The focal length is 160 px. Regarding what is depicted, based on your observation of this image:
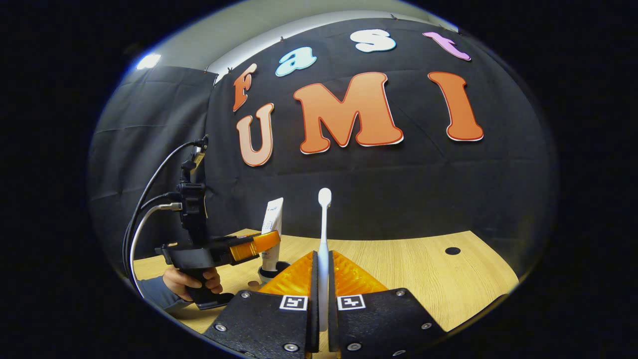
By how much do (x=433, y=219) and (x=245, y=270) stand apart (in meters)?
0.65

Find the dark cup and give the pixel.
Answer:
(271, 271)

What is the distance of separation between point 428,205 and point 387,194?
0.15 metres

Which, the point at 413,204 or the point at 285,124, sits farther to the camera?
the point at 285,124

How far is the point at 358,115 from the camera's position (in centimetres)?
48.1

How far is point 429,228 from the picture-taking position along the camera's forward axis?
45.0 cm

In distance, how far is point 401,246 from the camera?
0.46 meters

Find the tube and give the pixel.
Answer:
(272, 224)

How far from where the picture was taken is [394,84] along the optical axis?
404 mm

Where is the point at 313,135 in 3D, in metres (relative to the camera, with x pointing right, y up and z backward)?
(-0.026, 0.204, -0.569)

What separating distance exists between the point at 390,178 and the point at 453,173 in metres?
0.23

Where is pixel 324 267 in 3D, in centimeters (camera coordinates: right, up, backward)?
(0.3, -7.8, -11.7)

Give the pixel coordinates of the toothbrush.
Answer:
(324,239)

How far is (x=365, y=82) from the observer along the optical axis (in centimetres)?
44.4

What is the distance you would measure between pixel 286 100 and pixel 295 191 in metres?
0.45

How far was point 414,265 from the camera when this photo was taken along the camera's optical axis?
1.058 feet

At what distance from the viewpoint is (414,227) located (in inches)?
18.63

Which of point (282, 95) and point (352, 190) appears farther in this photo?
point (282, 95)

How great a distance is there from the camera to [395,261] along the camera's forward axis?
1.211 feet

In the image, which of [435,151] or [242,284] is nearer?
[242,284]
